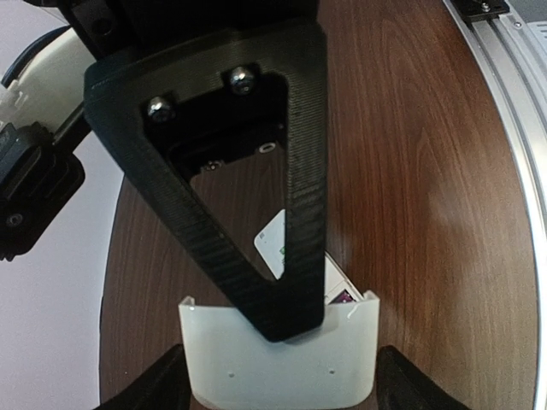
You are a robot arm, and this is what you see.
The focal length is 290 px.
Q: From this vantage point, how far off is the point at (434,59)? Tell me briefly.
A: Depth: 26.8 centimetres.
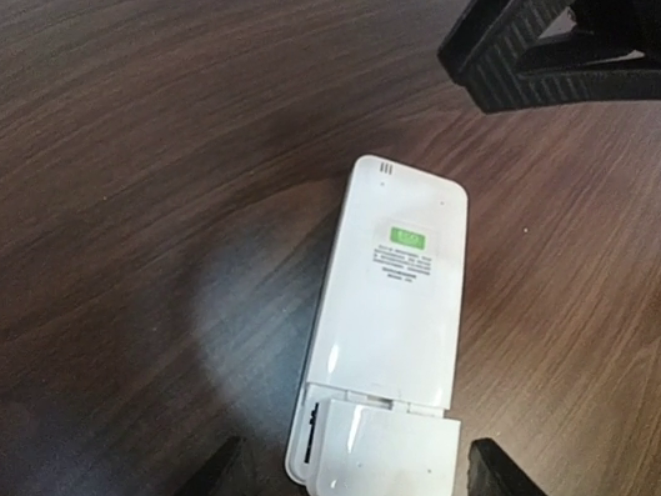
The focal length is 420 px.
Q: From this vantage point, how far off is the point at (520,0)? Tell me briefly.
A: Depth: 8.7 centimetres.
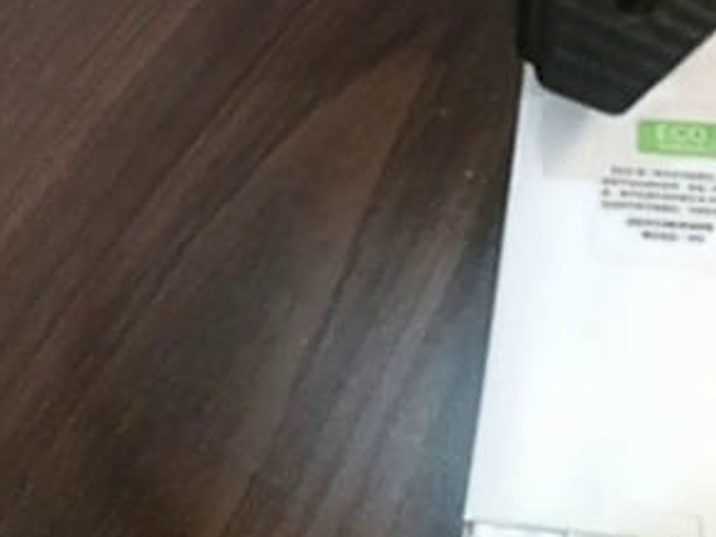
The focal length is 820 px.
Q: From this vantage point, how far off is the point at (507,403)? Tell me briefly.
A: Depth: 11.8 centimetres.
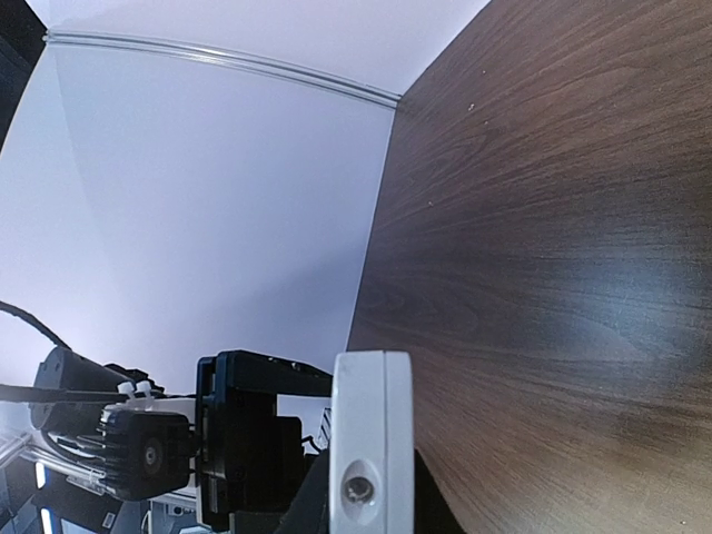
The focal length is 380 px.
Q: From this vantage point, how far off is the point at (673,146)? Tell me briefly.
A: Depth: 15.8 centimetres.
